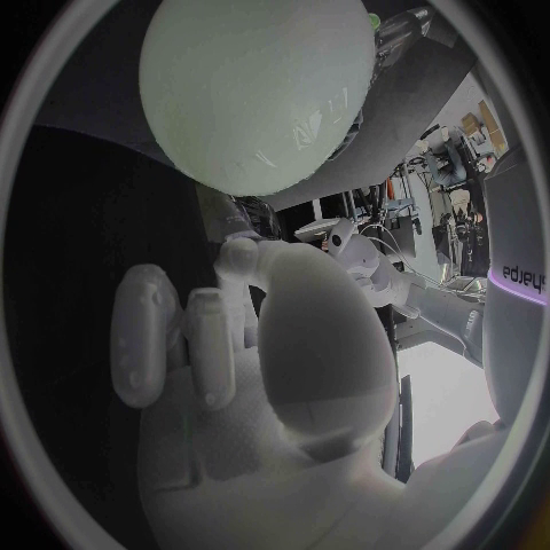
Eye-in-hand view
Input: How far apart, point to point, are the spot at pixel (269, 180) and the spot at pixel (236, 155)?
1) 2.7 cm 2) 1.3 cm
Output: 1) 2.7 cm
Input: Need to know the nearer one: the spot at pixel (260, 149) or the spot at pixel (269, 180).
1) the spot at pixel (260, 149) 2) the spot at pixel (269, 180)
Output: 1) the spot at pixel (260, 149)
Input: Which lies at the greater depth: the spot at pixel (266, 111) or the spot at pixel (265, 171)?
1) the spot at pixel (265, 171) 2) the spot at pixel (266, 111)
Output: 1) the spot at pixel (265, 171)
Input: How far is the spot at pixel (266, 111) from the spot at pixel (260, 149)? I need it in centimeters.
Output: 1.7 cm
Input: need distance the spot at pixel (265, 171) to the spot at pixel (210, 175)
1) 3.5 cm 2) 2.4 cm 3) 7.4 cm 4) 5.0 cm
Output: 1) 3.5 cm
